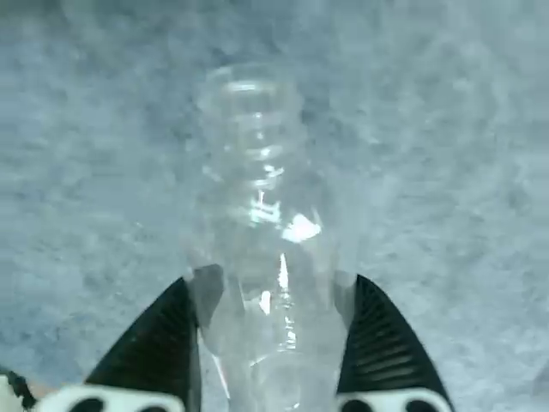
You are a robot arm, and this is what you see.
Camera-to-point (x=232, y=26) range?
Approximately 118 millimetres
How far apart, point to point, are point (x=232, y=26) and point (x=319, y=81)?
Approximately 32 millimetres
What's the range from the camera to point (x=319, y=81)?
Approximately 123 millimetres
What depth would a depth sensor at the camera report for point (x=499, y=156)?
Approximately 130 millimetres
